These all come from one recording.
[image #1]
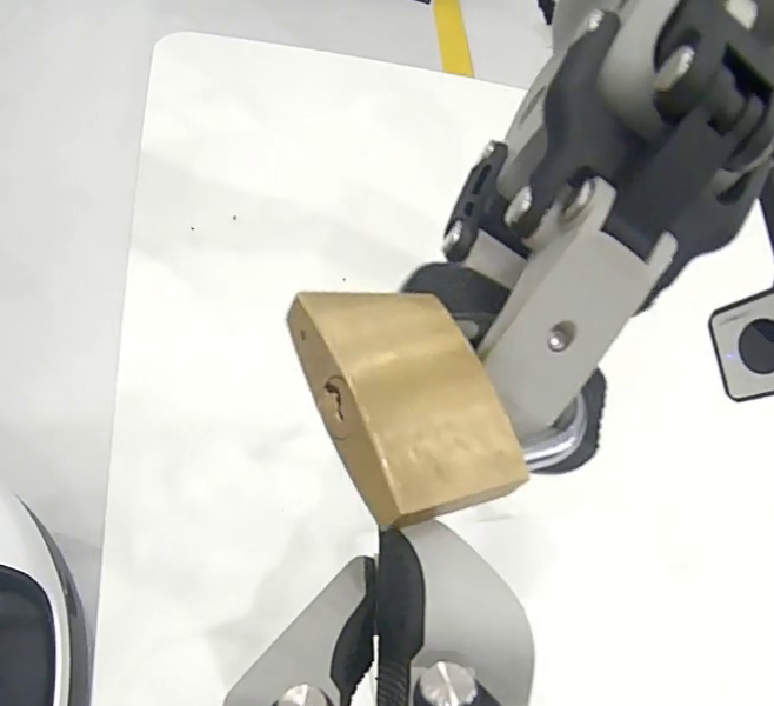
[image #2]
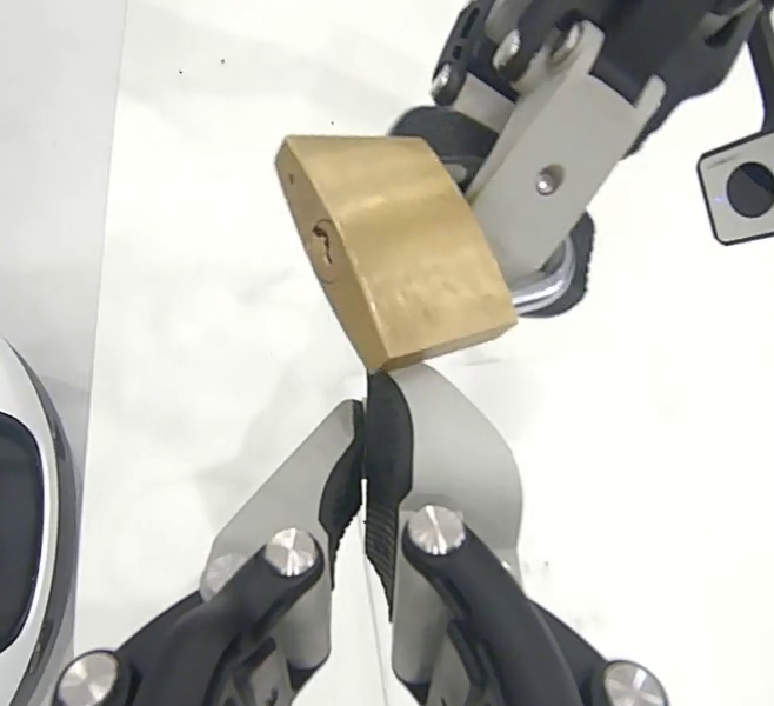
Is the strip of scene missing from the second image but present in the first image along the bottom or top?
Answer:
top
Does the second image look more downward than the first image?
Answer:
yes
